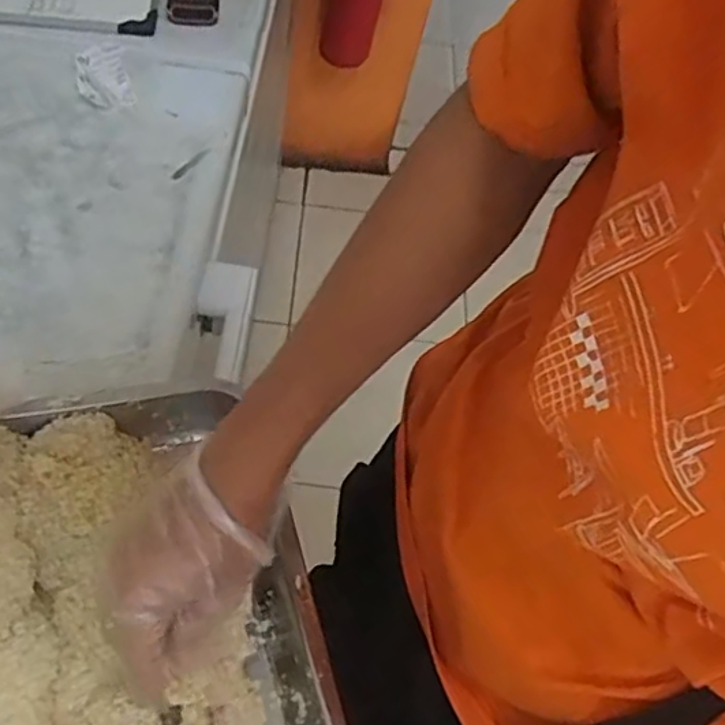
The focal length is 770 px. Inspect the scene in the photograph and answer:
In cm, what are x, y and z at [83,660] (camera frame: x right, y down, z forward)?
(-16.9, 18.0, 43.6)

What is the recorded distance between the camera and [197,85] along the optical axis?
84.1 centimetres

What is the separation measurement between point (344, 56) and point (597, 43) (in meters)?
1.52

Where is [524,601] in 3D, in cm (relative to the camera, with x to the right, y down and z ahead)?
(9.1, 14.0, 45.8)

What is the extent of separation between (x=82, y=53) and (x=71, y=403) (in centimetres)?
49.1

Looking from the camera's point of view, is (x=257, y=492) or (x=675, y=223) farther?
(x=257, y=492)

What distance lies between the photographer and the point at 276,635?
488mm

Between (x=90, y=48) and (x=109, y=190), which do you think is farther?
(x=90, y=48)

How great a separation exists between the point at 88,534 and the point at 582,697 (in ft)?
1.00

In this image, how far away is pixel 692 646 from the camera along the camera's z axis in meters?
0.38

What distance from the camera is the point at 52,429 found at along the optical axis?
0.50 metres

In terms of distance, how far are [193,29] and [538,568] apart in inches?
29.07

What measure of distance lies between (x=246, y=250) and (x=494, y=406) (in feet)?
5.00

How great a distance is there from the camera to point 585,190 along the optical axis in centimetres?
44.4

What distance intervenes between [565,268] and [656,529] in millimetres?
195

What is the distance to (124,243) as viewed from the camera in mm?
684

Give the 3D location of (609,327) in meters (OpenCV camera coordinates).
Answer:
(0.100, -0.013, 0.346)

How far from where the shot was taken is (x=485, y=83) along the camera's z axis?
0.41 m

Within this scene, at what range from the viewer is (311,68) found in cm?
183.5

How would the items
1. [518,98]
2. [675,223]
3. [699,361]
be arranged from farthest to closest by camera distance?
[518,98], [675,223], [699,361]

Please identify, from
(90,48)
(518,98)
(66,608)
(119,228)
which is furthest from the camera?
(90,48)

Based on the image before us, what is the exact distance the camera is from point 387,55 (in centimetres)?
191.2

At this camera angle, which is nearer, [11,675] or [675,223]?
[675,223]
